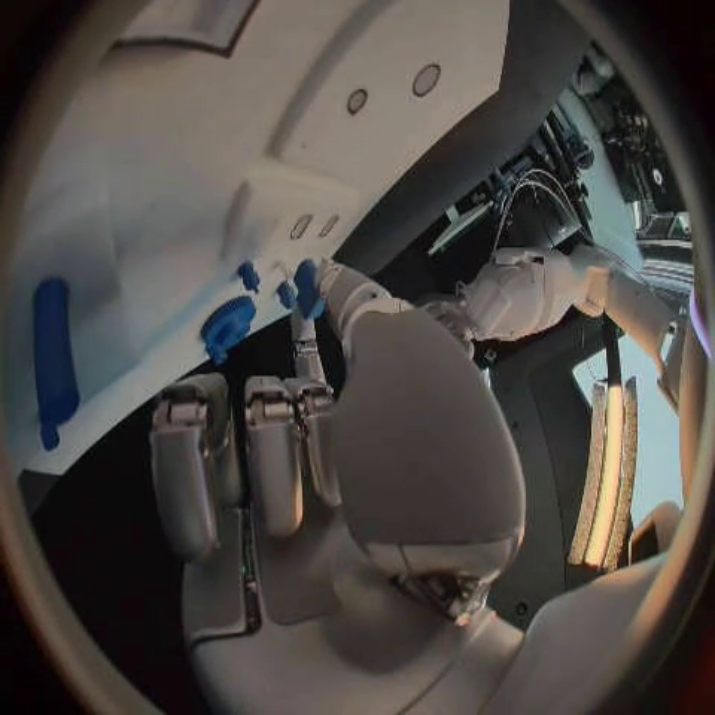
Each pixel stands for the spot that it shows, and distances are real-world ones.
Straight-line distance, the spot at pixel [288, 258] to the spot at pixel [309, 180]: 7.7 centimeters.
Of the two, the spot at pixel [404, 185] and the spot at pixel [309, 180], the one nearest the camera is the spot at pixel [309, 180].
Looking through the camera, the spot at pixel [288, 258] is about 17.3 centimeters away.
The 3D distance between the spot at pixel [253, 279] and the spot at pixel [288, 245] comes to 3.6 centimeters.
